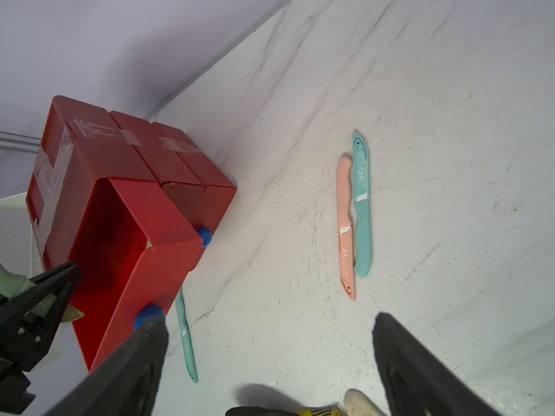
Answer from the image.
left/right shift for the teal knife at 362,201:
120 mm to the right
fingertip plane to the teal knife at 362,201:
218 mm
